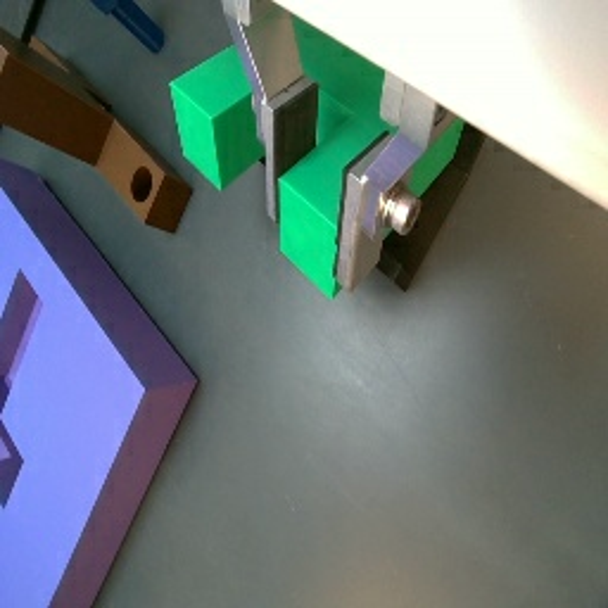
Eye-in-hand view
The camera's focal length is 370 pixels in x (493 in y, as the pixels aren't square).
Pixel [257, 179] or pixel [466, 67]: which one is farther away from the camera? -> Pixel [257, 179]
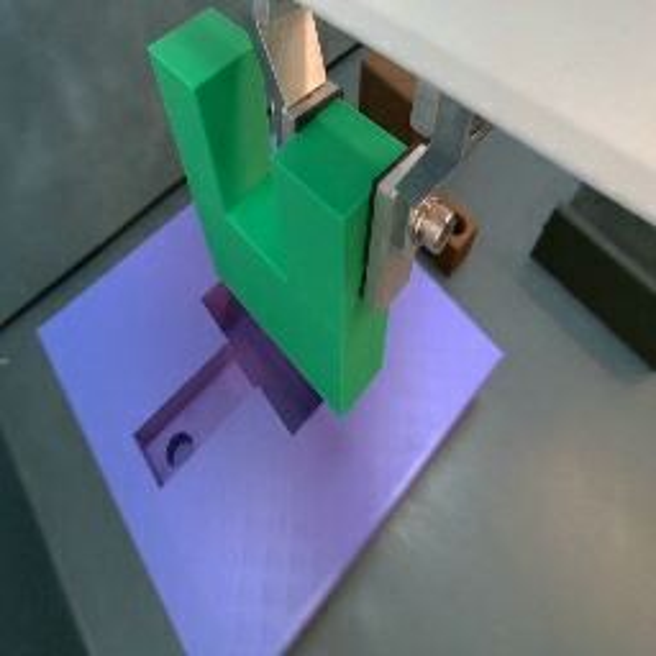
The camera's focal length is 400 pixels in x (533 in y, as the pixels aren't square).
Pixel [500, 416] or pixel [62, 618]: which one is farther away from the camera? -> Pixel [500, 416]
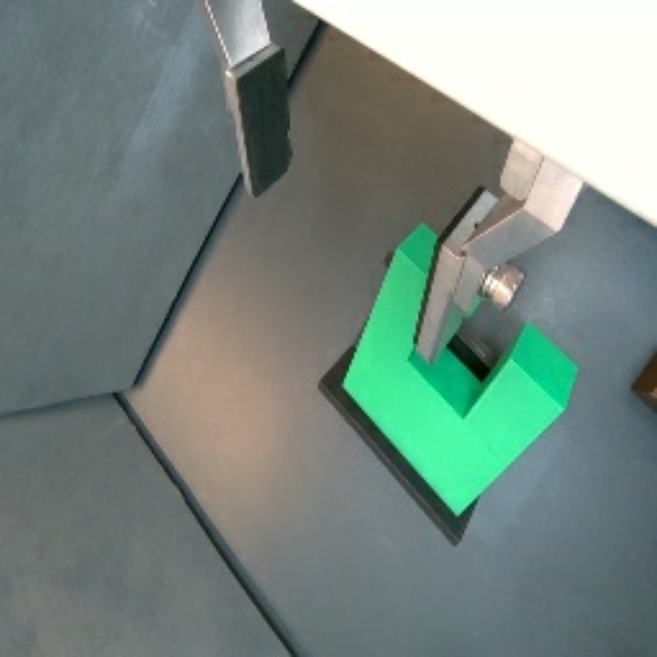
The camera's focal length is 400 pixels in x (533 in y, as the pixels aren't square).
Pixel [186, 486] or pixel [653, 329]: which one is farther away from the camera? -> Pixel [186, 486]
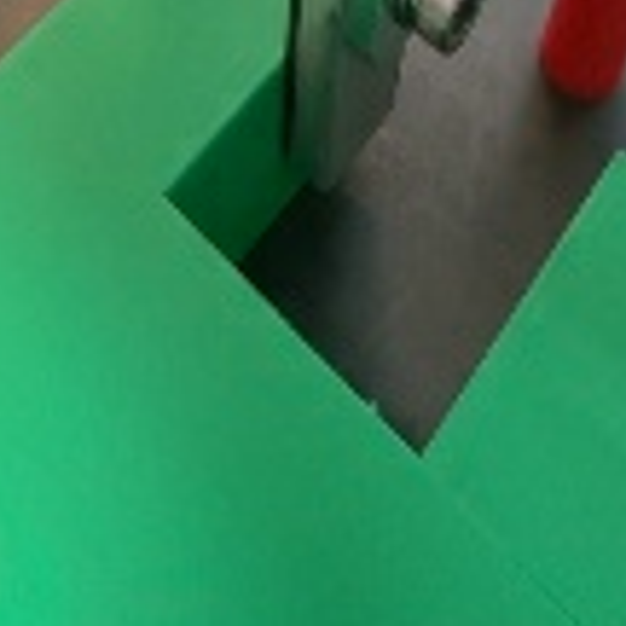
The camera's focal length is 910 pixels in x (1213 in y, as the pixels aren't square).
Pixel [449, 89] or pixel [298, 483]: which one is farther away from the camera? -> Pixel [449, 89]
